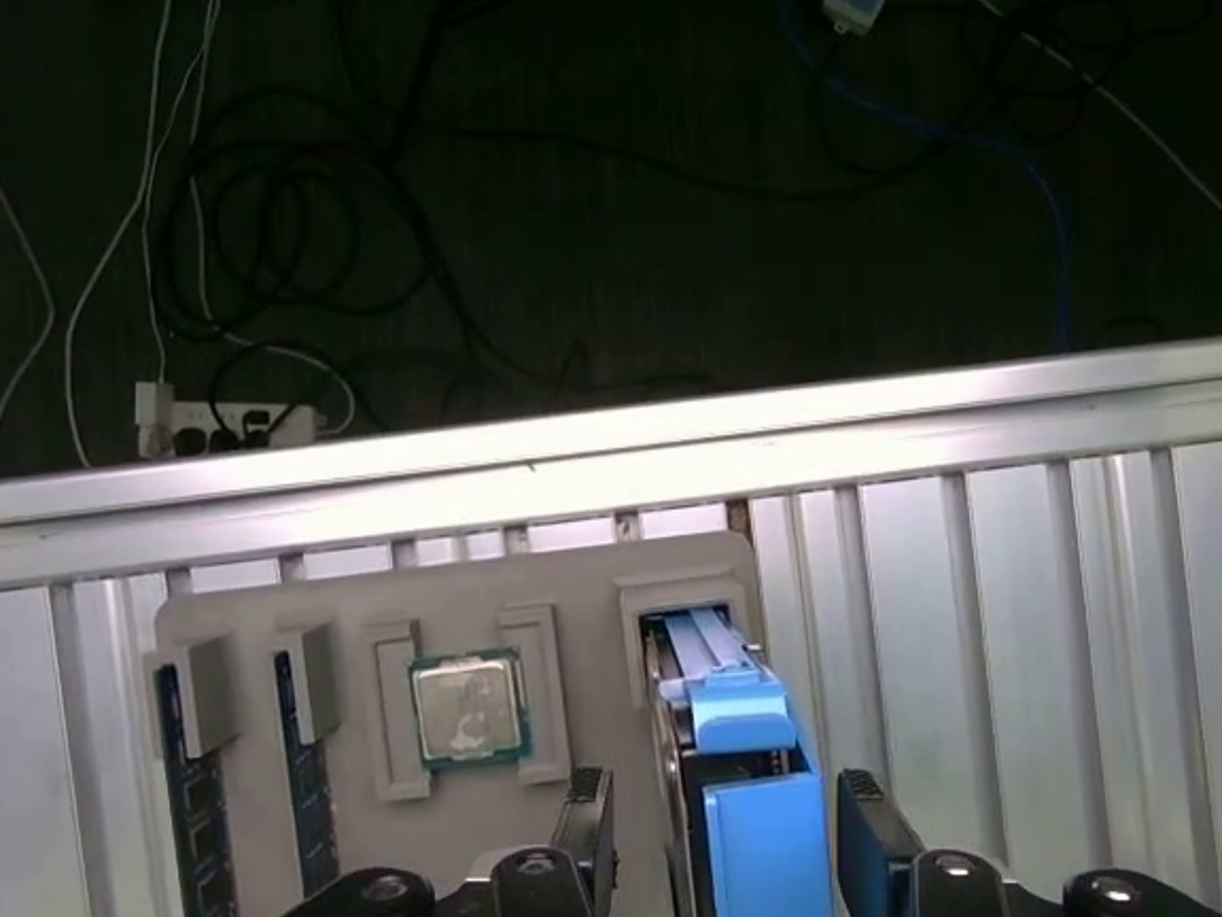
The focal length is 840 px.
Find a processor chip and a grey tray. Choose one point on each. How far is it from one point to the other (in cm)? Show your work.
Processor chip: pixel (469, 710), depth ≈ 27.8 cm
Grey tray: pixel (361, 627), depth ≈ 28.6 cm
Gap across the image ≈ 4.7 cm
Depth gap = 28.6 − 27.8 = 0.8 cm
Straight-line distance = √(gap across the image² + depth gap²) = √(4.7² + 0.8²) = 4.8 cm
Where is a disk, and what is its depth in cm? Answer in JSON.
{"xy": [758, 848], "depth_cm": 14.3}
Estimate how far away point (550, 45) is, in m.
1.107
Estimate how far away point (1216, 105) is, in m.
1.163
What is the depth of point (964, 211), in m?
1.144
